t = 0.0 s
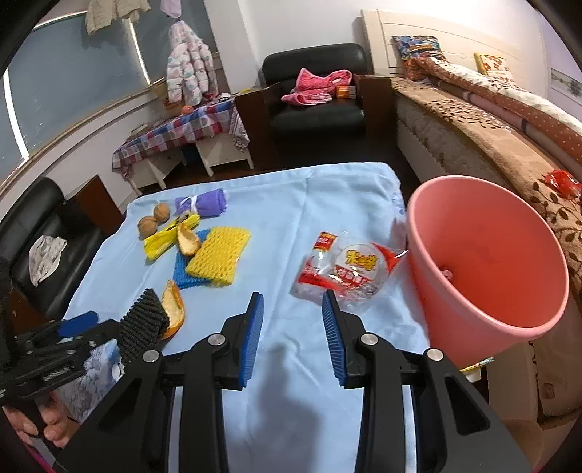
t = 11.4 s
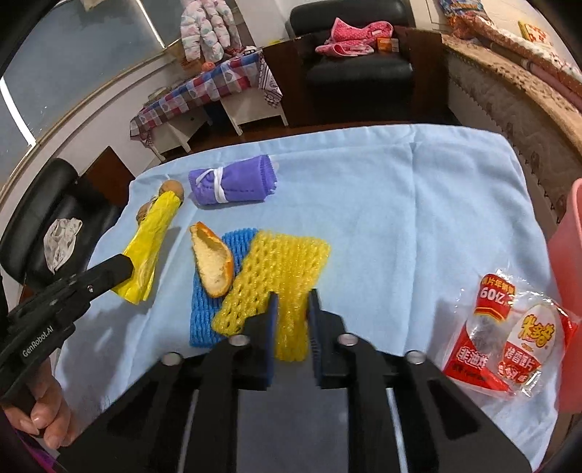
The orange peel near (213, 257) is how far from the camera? The orange peel near (213, 257) sits about 6.3 inches away.
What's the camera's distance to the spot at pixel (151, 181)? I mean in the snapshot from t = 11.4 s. 11.1 inches or so.
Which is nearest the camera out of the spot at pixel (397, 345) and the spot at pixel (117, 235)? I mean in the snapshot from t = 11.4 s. The spot at pixel (397, 345) is nearer.
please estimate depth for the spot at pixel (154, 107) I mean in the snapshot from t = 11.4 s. 48.3 inches.
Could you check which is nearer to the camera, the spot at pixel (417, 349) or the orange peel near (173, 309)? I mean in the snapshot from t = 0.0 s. The spot at pixel (417, 349) is closer.
